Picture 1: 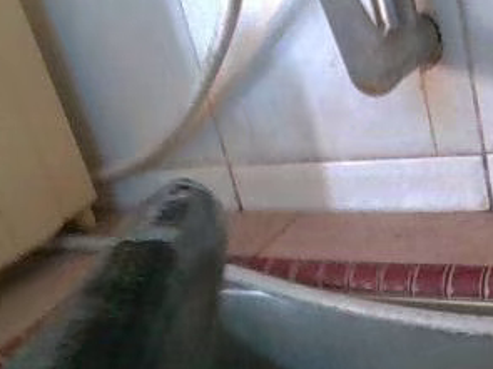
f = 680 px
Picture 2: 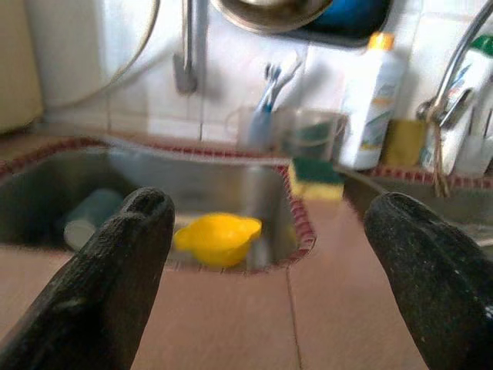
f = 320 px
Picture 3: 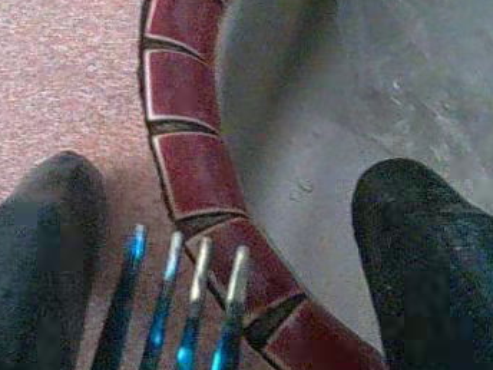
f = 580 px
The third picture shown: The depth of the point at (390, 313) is 4 in.
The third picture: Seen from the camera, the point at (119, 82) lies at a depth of 4 in.
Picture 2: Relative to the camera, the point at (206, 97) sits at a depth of 24 in.
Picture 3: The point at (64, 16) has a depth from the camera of 5 in.
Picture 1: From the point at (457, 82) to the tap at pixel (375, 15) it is 3 in.
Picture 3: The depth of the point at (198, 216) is 4 in.
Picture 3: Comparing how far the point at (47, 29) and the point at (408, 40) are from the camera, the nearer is the point at (47, 29).
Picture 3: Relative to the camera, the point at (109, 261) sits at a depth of 4 in.
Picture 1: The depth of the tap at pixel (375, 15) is 13 in.
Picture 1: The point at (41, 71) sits 20 in from the camera.
